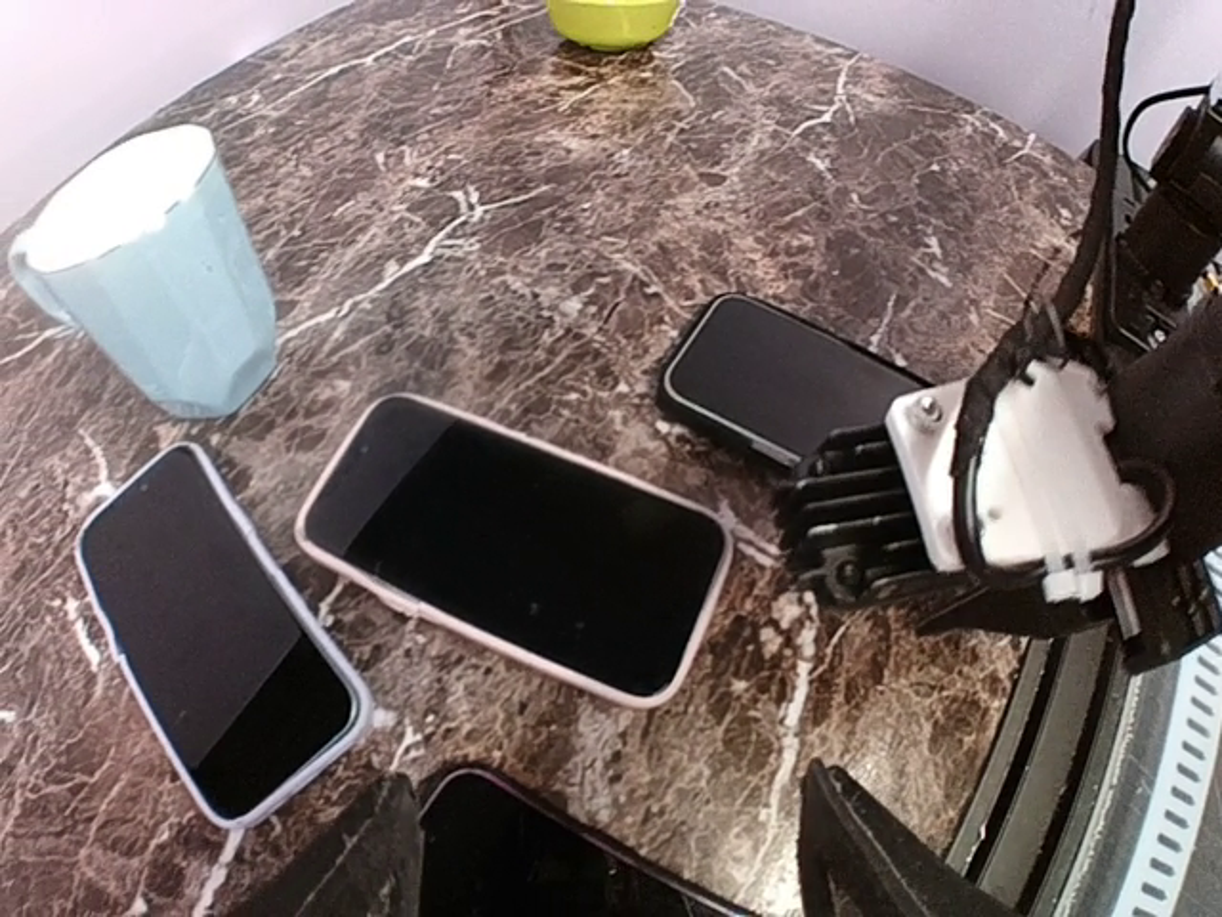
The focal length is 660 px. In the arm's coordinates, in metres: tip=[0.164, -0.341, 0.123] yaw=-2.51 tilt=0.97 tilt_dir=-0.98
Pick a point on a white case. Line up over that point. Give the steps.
White case: at (363, 702)
Going straight down, the gripper lands at: (592, 818)
Gap right in the picture ≈ -0.075 m
Gap up in the picture ≈ 0.035 m
Picture right, in the arm's axes = (cos(yaw), sin(yaw)) = (cos(-2.51), sin(-2.51)) = (-0.807, -0.590)
Picture up, in the arm's axes = (-sin(yaw), cos(yaw)) = (0.590, -0.807)
Move = gap right × picture right + gap up × picture up = -0.075 × (-0.807, -0.590) + 0.035 × (0.590, -0.807) = (0.081, 0.016) m
Target = tip + move = (0.164, -0.341) + (0.081, 0.016) = (0.245, -0.325) m
Distance to move = √(0.081² + 0.016²) = 0.083 m
Already lined up (within 0.02 m)? 0.083 ≥ 0.02, so no
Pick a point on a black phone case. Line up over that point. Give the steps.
Black phone case: at (697, 421)
Going straight down, the gripper lands at: (592, 818)
Gap right in the picture ≈ 0.042 m
Gap up in the picture ≈ 0.146 m
Picture right, in the arm's axes = (cos(yaw), sin(yaw)) = (cos(-2.51), sin(-2.51)) = (-0.807, -0.590)
Picture up, in the arm's axes = (-sin(yaw), cos(yaw)) = (0.590, -0.807)
Move = gap right × picture right + gap up × picture up = 0.042 × (-0.807, -0.590) + 0.146 × (0.590, -0.807) = (0.052, -0.143) m
Target = tip + move = (0.164, -0.341) + (0.052, -0.143) = (0.216, -0.484) m
Distance to move = √(0.052² + (-0.143)²) = 0.152 m
Already lined up (within 0.02 m)? 0.152 ≥ 0.02, so no
